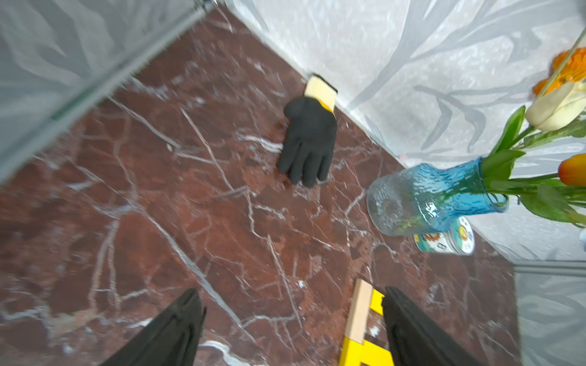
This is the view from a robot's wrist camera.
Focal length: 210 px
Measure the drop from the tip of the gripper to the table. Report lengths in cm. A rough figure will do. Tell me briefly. The tips are 22 cm up.
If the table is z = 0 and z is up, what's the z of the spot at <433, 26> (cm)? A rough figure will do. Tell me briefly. It's 20 cm up.
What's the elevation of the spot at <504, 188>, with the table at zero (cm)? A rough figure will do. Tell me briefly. Its height is 21 cm.
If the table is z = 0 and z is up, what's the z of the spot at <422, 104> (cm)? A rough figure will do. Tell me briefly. Its height is 11 cm.
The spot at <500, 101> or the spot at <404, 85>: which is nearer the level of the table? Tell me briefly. The spot at <404, 85> is lower.
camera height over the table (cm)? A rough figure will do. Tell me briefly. It's 32 cm up.
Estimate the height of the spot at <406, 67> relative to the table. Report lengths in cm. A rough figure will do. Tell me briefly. Its height is 13 cm.
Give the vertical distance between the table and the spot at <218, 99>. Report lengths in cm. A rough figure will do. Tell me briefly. It's 0 cm up.
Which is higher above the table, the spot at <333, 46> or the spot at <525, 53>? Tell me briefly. The spot at <525, 53> is higher.
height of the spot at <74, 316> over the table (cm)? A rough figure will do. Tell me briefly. Its height is 0 cm.
